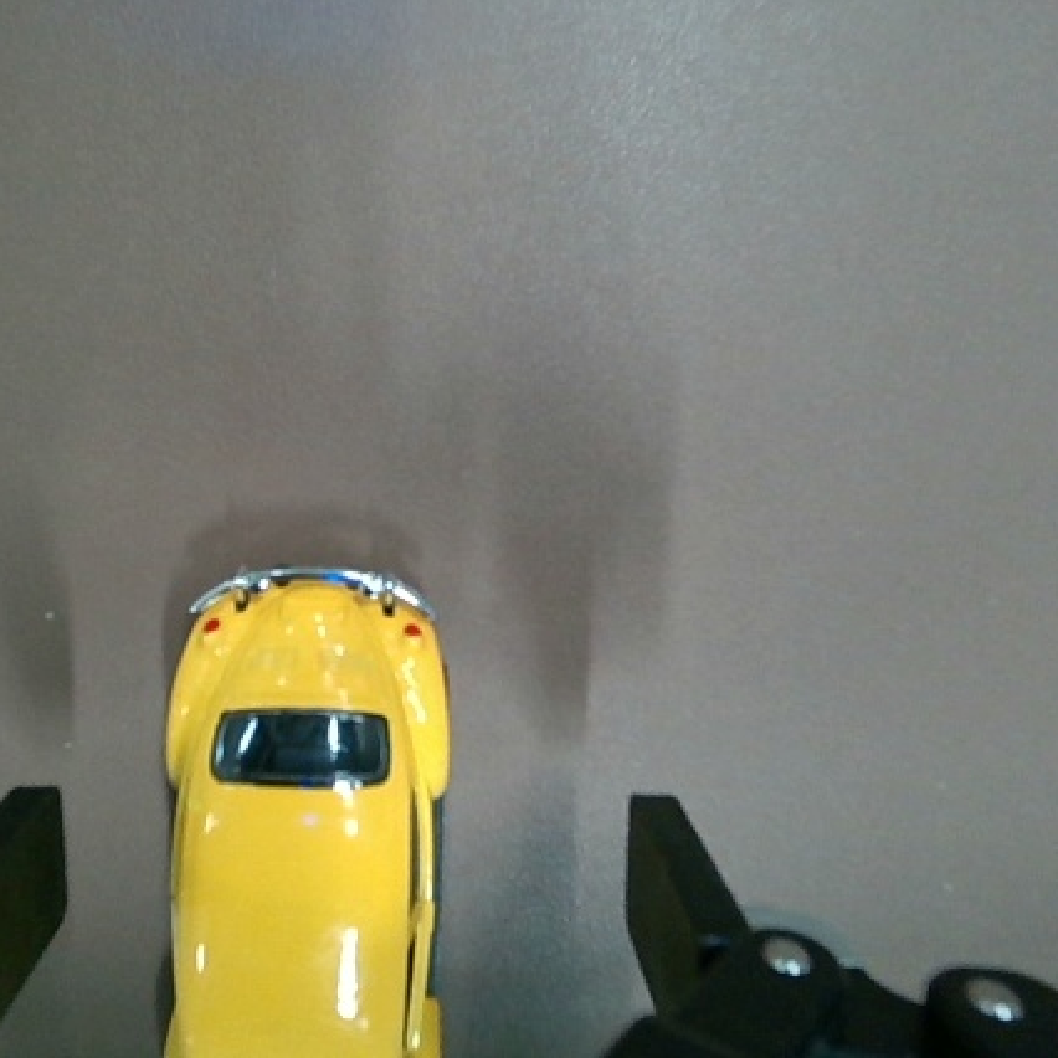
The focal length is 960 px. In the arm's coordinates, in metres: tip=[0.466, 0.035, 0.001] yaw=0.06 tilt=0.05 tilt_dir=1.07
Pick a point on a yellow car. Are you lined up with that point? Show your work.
Yellow car: pixel (306, 848)
Where the gripper would land: (354, 815)
Gap right in the picture ≈ -0.007 m
Gap up in the picture ≈ 0.003 m
Picture right, in the arm's axes = (cos(yaw), sin(yaw)) = (cos(0.06), sin(0.06)) = (0.998, 0.060)
Picture up, in the arm's axes = (-sin(yaw), cos(yaw)) = (-0.060, 0.998)
Move = gap right × picture right + gap up × picture up = -0.007 × (0.998, 0.060) + 0.003 × (-0.060, 0.998) = (-0.007, 0.003) m
Target = tip + move = (0.466, 0.035) + (-0.007, 0.003) = (0.459, 0.038) m
Distance to move = √((-0.007)² + 0.003²) = 0.008 m
Lined up (within 0.02 m)? 0.008 < 0.02, so yes
